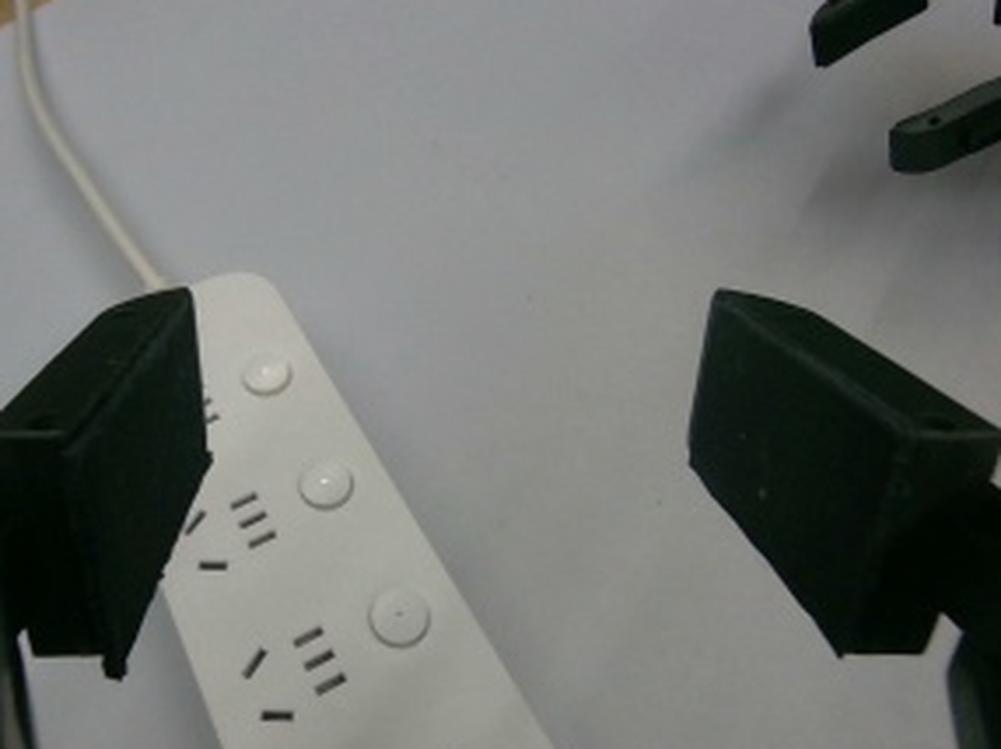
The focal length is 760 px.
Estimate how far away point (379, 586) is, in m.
0.196
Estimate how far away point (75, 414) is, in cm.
7.5
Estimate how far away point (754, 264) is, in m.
0.297
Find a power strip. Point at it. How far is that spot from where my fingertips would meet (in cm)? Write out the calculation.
Where the fingertips would meet: pixel (429, 342), depth: about 10.8 cm
Power strip: pixel (355, 684), depth: about 18.2 cm
Forward = object depth - fingertip depth = 18.2 - 10.8 = 7.4 cm
Right of the fingertips: about -1.4 cm
Down from the fingertips: about 7.9 cm
Total distance = sqrt(forward^2 + right^2 + down^2) = sqrt(7.4^2 + (-1.4)^2 + 7.9^2) = 10.9 cm
